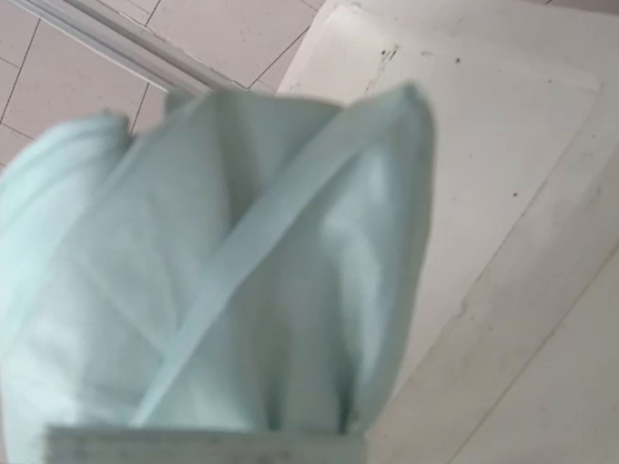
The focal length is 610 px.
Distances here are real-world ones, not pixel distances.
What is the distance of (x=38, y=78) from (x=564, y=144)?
1.878 ft

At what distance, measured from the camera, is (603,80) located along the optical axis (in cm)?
20.2

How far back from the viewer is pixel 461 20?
0.276m

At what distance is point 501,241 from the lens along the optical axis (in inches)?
8.30

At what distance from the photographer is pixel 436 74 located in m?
0.300

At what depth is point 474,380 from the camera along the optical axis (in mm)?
206

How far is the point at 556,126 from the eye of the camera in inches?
8.44

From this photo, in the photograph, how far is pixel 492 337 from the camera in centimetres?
20.1

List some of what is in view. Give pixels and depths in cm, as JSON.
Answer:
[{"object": "white plastic cabinet", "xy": [516, 177], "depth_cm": 22.3}]

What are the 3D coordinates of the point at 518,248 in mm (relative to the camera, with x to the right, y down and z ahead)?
(59, 7, 200)

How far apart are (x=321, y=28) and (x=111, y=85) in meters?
0.399

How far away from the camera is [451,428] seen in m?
0.212

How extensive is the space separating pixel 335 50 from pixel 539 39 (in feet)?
0.428

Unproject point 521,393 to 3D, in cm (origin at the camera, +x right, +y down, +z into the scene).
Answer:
(6.6, 5.0, 21.3)

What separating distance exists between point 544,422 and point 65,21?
1.990 ft
